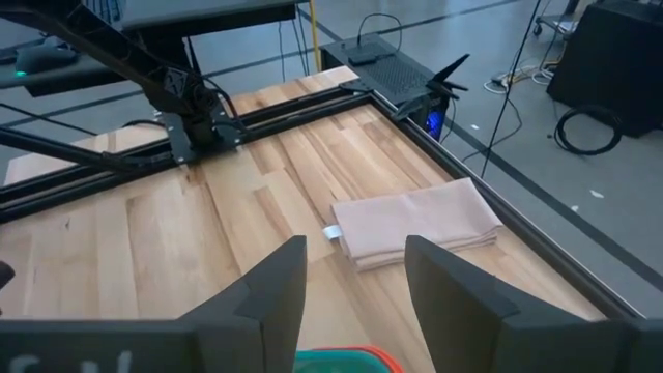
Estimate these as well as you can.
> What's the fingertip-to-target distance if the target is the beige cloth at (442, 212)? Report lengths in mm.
Around 444mm, I'd say.
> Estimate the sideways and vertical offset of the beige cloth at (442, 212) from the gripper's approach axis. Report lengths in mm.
The gripper should go 165mm to the right and 163mm down.
